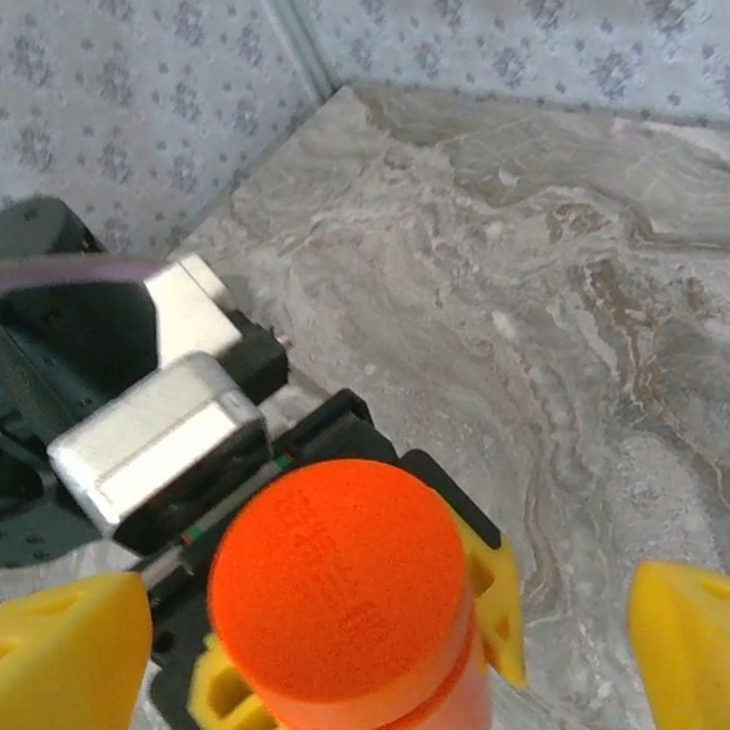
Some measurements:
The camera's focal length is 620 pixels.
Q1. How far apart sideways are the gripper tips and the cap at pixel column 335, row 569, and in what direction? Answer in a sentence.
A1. The left/right gap between the gripper fingers and the cap at pixel column 335, row 569 measures 0.4 inches to the left.

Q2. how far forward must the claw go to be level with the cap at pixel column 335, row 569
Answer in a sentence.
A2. The approach-axis offset between the TCP and the cap at pixel column 335, row 569 is 0.7 inches.

